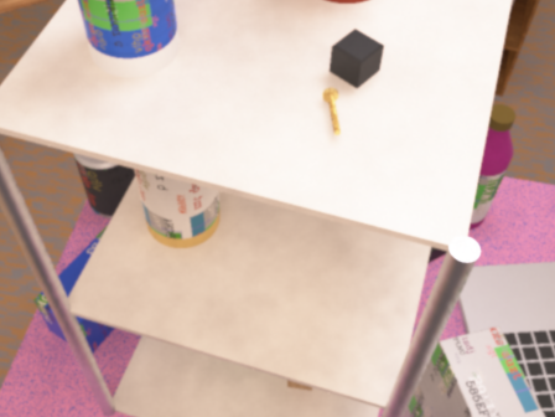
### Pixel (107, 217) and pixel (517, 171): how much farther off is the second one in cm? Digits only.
103.9

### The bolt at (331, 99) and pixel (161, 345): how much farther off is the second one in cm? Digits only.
39.7

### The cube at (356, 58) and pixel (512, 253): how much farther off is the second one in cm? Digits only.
49.2

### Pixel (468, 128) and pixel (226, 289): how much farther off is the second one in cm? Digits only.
18.9

